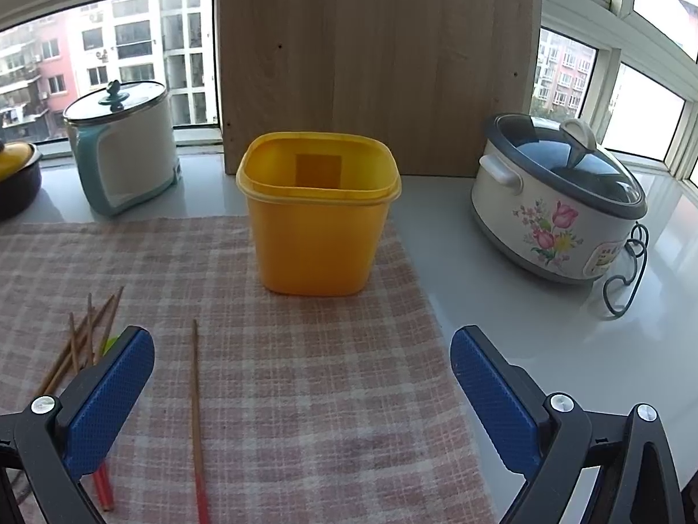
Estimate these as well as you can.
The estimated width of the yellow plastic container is 12 centimeters.
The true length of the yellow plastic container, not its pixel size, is 17 centimeters.
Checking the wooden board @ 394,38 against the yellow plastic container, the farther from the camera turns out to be the wooden board.
